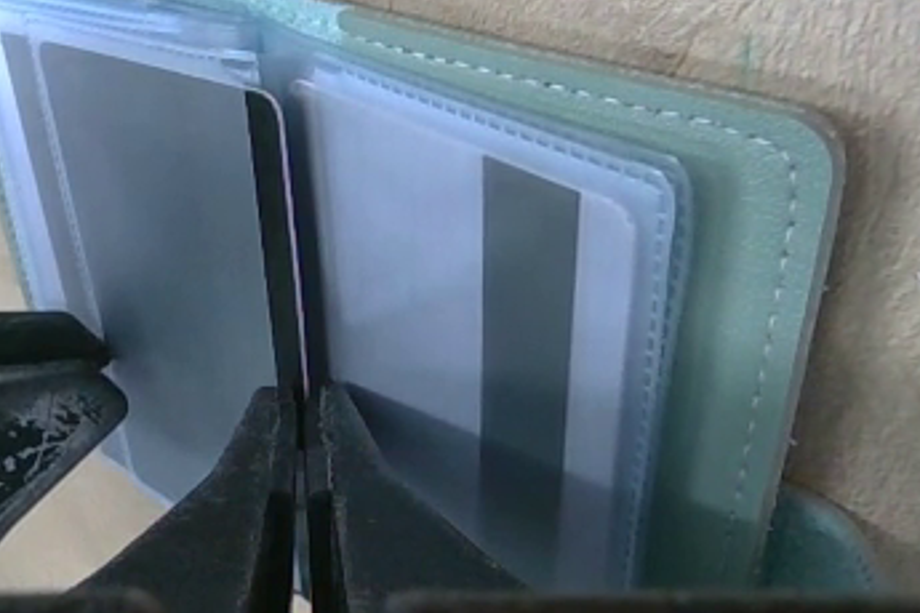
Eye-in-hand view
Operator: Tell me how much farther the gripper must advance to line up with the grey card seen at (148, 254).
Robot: around 2.6 centimetres
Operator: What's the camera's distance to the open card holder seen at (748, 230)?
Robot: around 9.5 centimetres
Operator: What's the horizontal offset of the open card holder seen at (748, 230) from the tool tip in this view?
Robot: right by 4.1 centimetres
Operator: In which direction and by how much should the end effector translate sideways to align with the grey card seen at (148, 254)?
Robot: left by 2.4 centimetres
